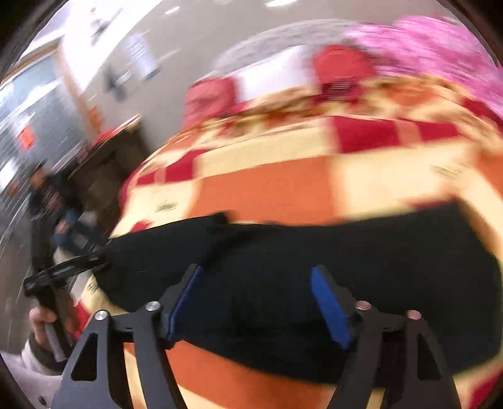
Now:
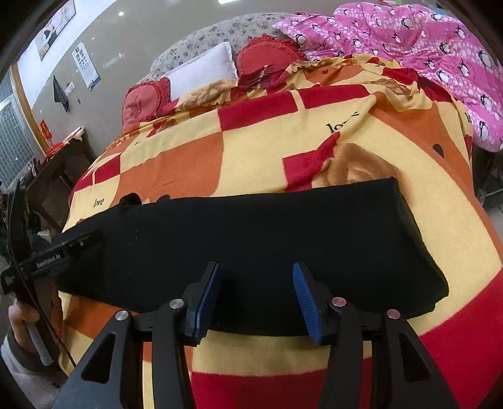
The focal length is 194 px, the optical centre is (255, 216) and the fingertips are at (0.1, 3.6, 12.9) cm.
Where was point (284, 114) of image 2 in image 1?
[392, 147]
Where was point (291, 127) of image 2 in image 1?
[404, 163]
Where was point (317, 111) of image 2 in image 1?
[428, 149]
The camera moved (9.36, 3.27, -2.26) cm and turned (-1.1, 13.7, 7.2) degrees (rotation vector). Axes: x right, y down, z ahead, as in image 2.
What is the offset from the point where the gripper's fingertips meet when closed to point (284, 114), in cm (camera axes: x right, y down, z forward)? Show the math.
Match in image 1: (392, 147)
Lens distortion: too large to triangulate
Estimated depth ≈ 26.9 cm
Right of the camera ≈ 4.5 cm
Down from the camera ≈ -15.7 cm
From the fingertips = (right, down, depth) − fingertips = (4.5, -15.7, 26.9) − (0.1, 3.6, 12.9) = (4.4, -19.3, 14.0) cm
If I closed now, would that point be between the fingertips? no
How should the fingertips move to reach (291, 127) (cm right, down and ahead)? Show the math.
Match in image 1: (404, 163)
Lens distortion: too large to triangulate
Estimated depth ≈ 25.9 cm
Right of the camera ≈ 5.4 cm
Down from the camera ≈ -12.9 cm
From the fingertips = (right, down, depth) − fingertips = (5.4, -12.9, 25.9) − (0.1, 3.6, 12.9) = (5.3, -16.5, 13.0) cm
If I closed now, would that point be between the fingertips? no
